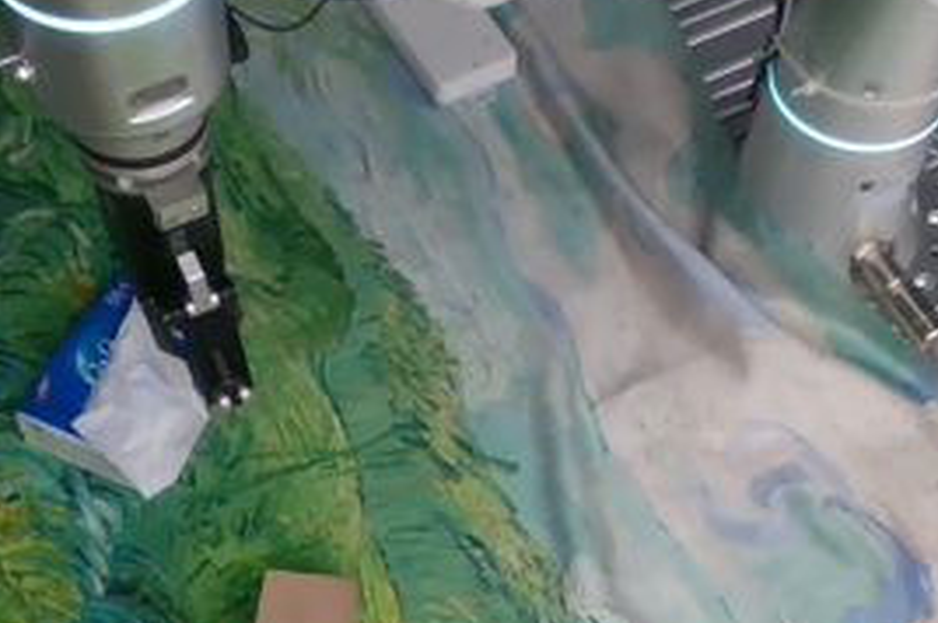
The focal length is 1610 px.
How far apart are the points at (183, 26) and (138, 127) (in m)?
0.06
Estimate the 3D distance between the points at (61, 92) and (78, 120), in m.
0.02
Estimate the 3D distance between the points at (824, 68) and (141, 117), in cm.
50.0
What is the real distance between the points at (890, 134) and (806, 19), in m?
0.10
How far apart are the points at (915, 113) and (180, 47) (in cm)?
54.9
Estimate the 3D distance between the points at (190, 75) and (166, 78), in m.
0.01
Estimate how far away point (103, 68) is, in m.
0.70
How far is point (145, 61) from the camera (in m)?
0.70
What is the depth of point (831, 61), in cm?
102.9
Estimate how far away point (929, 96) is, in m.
1.04
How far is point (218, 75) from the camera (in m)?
0.75
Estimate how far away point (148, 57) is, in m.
0.70
